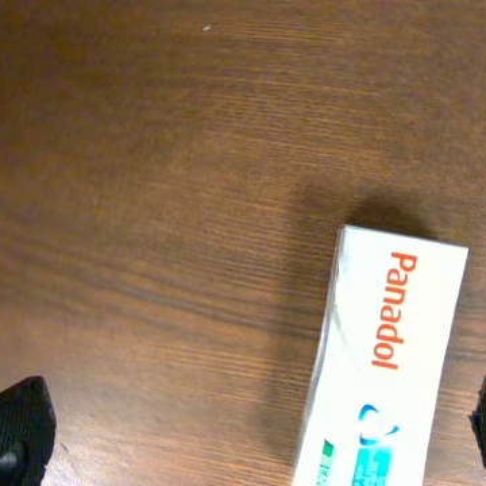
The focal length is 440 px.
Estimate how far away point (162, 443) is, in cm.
21.8
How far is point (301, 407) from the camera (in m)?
0.211
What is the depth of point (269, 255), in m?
0.212
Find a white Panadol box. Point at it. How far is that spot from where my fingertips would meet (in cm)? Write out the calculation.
Where the fingertips would meet: pixel (265, 399), depth ~ 9.5 cm
White Panadol box: pixel (397, 272), depth ~ 17.2 cm
Forward = object depth - fingertip depth = 17.2 - 9.5 = 7.7 cm
Right of the fingertips ~ 5.1 cm
Down from the fingertips ~ -2.3 cm
Distance = sqrt(forward**2 + right**2 + down**2) = sqrt(7.7**2 + 5.1**2 + (-2.3)**2) = 9.5 cm
